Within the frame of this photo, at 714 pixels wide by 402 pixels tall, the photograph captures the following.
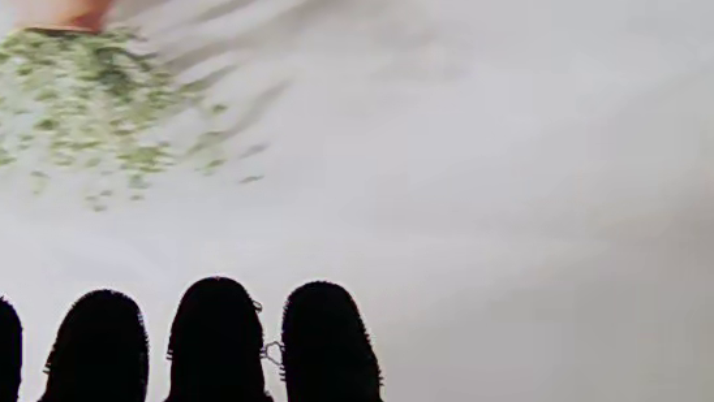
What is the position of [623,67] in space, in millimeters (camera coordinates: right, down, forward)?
(201, -103, 613)

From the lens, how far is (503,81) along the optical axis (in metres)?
0.59

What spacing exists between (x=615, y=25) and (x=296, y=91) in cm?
25.5

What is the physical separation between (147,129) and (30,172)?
0.09 m

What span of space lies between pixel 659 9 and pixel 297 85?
0.955 ft

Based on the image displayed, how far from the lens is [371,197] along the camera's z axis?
1.869 ft

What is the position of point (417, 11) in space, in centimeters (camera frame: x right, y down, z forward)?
(4.1, -14.2, 56.6)

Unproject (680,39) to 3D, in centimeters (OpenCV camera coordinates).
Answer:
(24.6, -12.4, 62.4)

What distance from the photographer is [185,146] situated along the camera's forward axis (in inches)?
20.71

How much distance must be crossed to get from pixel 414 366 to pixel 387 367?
0.02 meters

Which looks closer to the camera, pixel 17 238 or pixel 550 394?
pixel 17 238

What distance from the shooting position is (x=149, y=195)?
20.54 inches

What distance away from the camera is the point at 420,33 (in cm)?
56.8

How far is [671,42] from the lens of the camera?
0.62 metres

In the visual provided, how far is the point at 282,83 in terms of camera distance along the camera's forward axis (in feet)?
1.78

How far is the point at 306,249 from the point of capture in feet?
1.84

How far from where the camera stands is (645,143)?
620mm

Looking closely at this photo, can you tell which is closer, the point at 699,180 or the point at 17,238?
the point at 17,238

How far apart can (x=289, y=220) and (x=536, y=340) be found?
0.22 meters

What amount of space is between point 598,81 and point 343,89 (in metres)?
0.20
